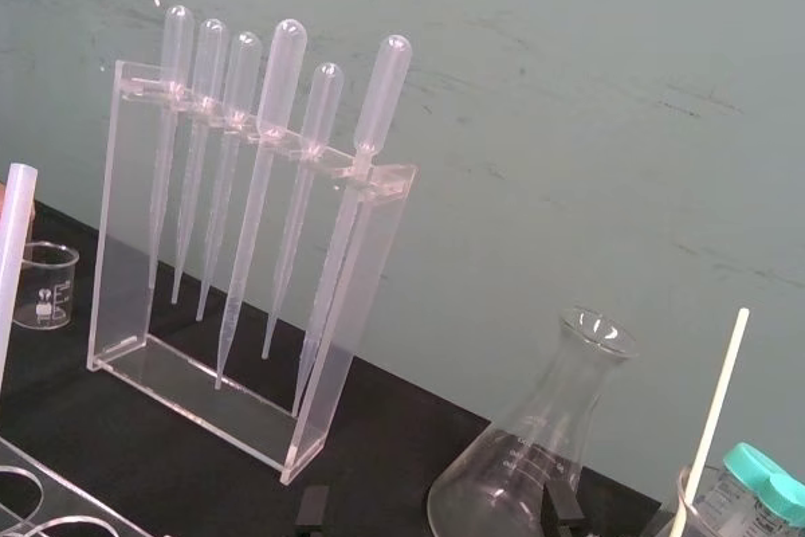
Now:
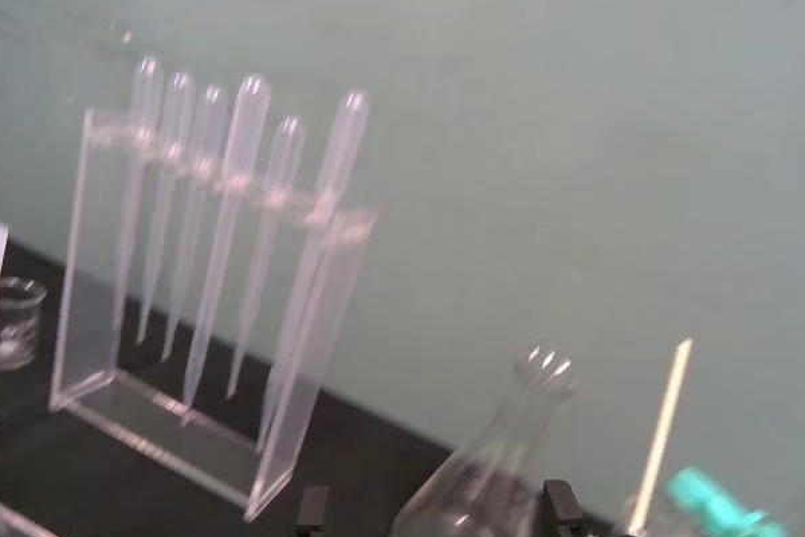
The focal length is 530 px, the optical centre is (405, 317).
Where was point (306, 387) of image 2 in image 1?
[341, 351]
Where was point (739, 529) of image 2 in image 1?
[803, 509]
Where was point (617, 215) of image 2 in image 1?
[663, 182]
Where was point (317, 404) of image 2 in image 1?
[351, 371]
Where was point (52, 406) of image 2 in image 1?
[89, 366]
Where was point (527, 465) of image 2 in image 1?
[572, 435]
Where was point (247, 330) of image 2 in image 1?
[282, 289]
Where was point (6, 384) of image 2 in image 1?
[44, 345]
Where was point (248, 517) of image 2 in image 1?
[282, 483]
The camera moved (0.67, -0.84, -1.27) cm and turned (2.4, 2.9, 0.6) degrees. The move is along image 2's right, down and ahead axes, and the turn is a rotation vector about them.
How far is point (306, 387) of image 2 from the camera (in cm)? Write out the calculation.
Match in image 1: (341, 351)
Lens distortion: small
Without the rotation = (341, 351) rotated by (-2.4, -2.9, -0.6) degrees = (314, 375)
Shift in y = 375 - 387 = -12 px
Pixels from centre = 375 - 317 = 58 px
Depth = (focal length * move down - pixels from centre * move ahead) / shift = (530 * (-0.84) - 58 * (-1.27)) / (-12) = (-445.2 - (-73.66)) / (-12) = -371.54 / (-12) = 31.0 cm
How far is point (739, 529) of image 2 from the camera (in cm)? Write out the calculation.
Match in image 1: (803, 509)
Lens distortion: small
Without the rotation = (803, 509) rotated by (-2.4, -2.9, -0.6) degrees = (770, 523)
Shift in x = 770 - 739 = 31 px
Pixels from centre = 770 - 405 = 365 px
Depth = (focal length * move right - pixels from centre * move ahead) / shift = (530 * 0.67 - 365 * (-1.27)) / 31 = (355.1 - (-463.55)) / 31 = 818.65 / 31 = 26.4 cm
